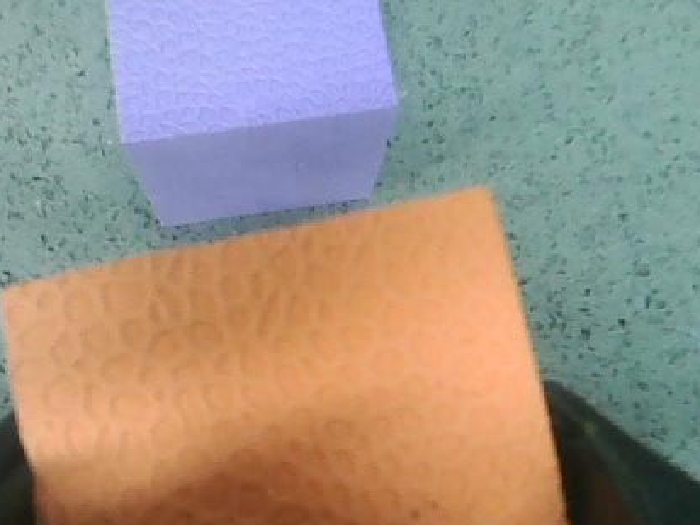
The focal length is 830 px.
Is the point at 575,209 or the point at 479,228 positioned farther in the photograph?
the point at 575,209

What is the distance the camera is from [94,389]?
0.09m

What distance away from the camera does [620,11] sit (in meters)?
0.25

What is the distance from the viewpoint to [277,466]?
0.301 ft

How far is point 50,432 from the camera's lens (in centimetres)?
9.0

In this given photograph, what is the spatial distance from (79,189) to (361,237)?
0.505 feet

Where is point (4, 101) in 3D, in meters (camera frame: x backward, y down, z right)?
(-0.235, -0.046, -0.100)

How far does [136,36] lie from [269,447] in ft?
0.38

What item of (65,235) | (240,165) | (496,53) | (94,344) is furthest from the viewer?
(496,53)

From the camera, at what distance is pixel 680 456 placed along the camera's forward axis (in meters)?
0.22

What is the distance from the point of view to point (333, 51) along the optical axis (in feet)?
0.59

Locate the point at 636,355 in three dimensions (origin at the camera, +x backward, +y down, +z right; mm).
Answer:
(-227, 25, 75)

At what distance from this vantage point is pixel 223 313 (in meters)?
0.09

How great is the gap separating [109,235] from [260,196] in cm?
4.5

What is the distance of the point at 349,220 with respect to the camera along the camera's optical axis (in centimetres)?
9.7

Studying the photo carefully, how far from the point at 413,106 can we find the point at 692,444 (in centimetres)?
11.6

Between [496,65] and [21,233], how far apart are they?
0.473ft

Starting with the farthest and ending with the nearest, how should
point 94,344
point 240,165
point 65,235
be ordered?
point 65,235 > point 240,165 > point 94,344

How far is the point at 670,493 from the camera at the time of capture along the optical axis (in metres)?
0.09

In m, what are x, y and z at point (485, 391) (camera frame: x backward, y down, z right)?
(-0.095, 0.015, 0.015)

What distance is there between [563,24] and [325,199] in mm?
91

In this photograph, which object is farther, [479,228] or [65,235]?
[65,235]
